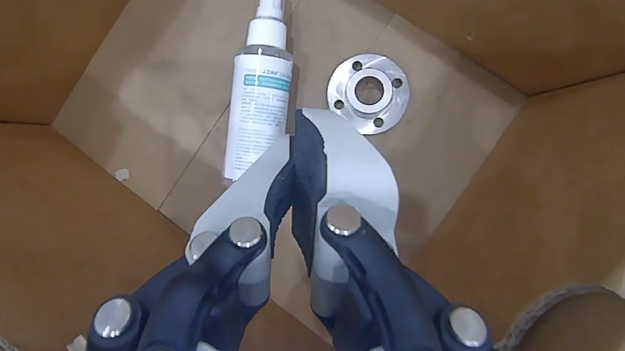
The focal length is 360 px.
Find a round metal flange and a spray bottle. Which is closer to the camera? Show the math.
Round metal flange: pixel (367, 92), depth ≈ 25.4 cm
Spray bottle: pixel (263, 65), depth ≈ 23.0 cm
Depths: 23.0 < 25.4
Answer: spray bottle
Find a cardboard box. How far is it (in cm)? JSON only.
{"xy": [45, 4], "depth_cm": 21.8}
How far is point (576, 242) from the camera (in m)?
0.121
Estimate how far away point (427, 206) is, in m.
0.248
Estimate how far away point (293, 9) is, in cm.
26.4
